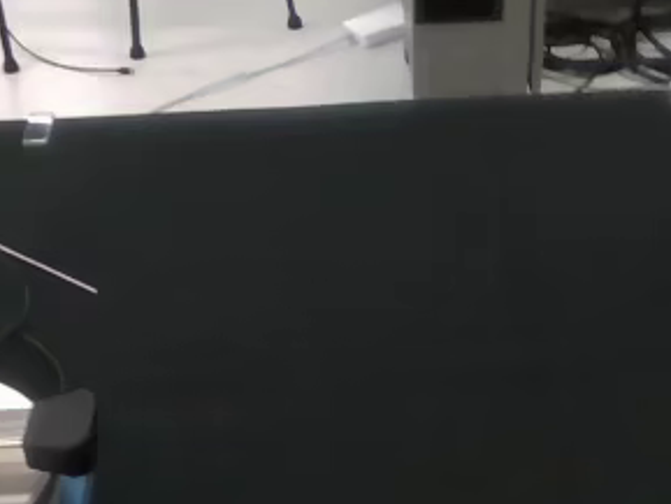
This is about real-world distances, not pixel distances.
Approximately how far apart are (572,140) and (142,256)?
1.097 feet

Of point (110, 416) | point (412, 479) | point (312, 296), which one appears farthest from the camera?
point (312, 296)

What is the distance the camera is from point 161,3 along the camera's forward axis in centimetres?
296.4

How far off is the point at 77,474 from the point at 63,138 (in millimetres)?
511

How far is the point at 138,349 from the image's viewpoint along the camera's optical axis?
34.20 inches

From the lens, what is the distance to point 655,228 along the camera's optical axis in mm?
956

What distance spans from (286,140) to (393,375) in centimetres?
29.9

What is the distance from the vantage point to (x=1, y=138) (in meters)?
1.099

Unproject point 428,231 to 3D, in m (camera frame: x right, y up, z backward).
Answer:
(0.063, 0.014, -0.966)

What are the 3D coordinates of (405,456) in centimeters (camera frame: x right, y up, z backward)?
(3.8, -11.3, -77.6)

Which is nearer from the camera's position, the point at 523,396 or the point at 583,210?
the point at 523,396

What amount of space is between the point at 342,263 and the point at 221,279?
0.262ft

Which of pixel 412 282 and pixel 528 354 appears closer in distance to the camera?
pixel 528 354

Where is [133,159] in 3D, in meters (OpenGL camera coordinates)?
(-0.149, 0.068, -1.064)

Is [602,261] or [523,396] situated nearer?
[523,396]

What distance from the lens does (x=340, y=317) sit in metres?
0.889

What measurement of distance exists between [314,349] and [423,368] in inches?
2.72

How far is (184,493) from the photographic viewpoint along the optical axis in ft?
2.493

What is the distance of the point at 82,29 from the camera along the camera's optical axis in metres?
2.870

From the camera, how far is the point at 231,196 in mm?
1014

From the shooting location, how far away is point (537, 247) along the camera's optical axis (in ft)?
3.096

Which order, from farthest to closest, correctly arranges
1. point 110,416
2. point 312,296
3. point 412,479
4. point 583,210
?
point 583,210 → point 312,296 → point 110,416 → point 412,479

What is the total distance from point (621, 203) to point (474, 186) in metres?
0.104
